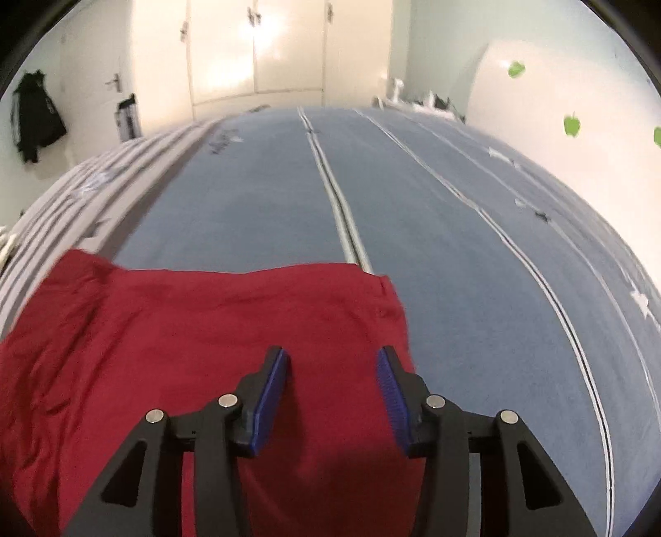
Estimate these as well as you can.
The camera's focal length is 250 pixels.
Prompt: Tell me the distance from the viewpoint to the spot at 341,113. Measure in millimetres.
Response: The camera is 649 millimetres from the spot at 341,113.

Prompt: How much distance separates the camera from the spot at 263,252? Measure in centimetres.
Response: That's 19.5 centimetres.

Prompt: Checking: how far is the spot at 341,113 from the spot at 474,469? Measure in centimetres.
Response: Estimated: 83.3 centimetres.

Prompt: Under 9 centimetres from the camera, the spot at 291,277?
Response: No.

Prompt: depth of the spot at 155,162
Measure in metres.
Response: It's about 0.385 metres away.

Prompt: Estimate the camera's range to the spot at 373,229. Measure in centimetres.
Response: Looks like 22.2 centimetres.

